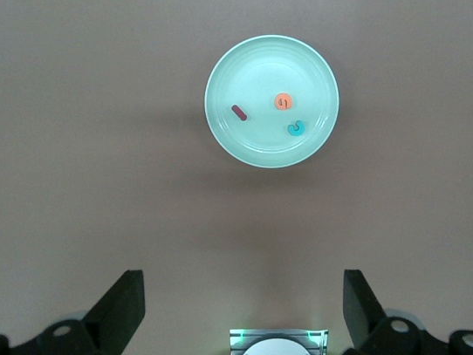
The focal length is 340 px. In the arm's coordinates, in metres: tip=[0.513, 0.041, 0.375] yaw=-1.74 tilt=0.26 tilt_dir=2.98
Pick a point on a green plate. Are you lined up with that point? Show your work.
Green plate: at (272, 95)
Where the gripper would land: (257, 106)
Gap right in the image ≈ 0.022 m
Gap up in the image ≈ 0.017 m
Image right, in the arm's axes = (cos(yaw), sin(yaw)) = (cos(-1.74), sin(-1.74)) = (-0.168, -0.986)
Image up, in the arm's axes = (-sin(yaw), cos(yaw)) = (0.986, -0.168)
Move = gap right × image right + gap up × image up = 0.022 × (-0.168, -0.986) + 0.017 × (0.986, -0.168) = (0.013, -0.025) m
Target = tip + move = (0.513, 0.041) + (0.013, -0.025) = (0.526, 0.016) m
Length of the move = √(0.013² + (-0.025)²) = 0.028 m
Lined up (within 0.02 m)? 0.028 ≥ 0.02, so no
